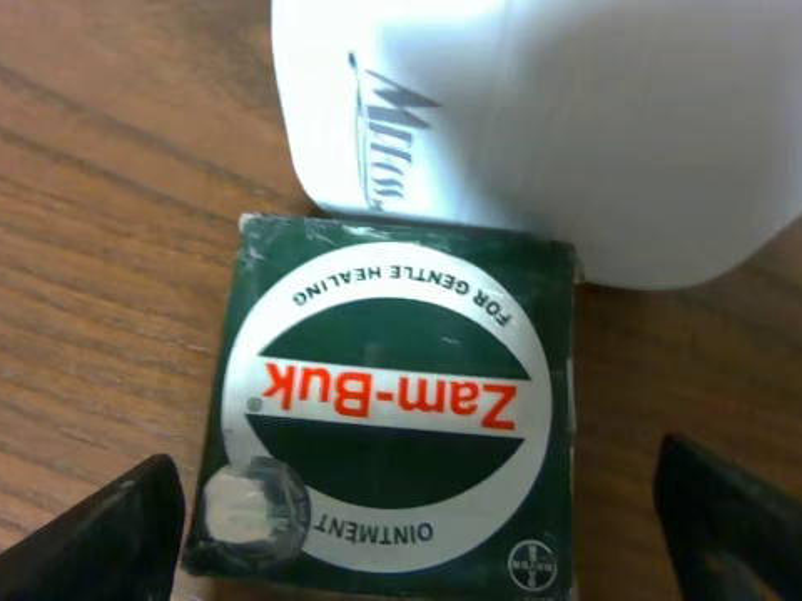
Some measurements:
| lateral correction for the white scanner @ [610, 116] (centimetres; positive means right) | 3.0 |
| forward distance from the gripper tips along the gripper's axis to the white scanner @ [610, 116] (centimetres) | 1.1 |
| measured depth of the ointment box @ [398, 416] (centimetres) | 8.9 |
| wrist cam up-down from the tool axis to the white scanner @ [610, 116] (centimetres; count up as positive) | 6.3 |
| lateral correction for the ointment box @ [398, 416] (centimetres; count right as positive) | -0.1 |
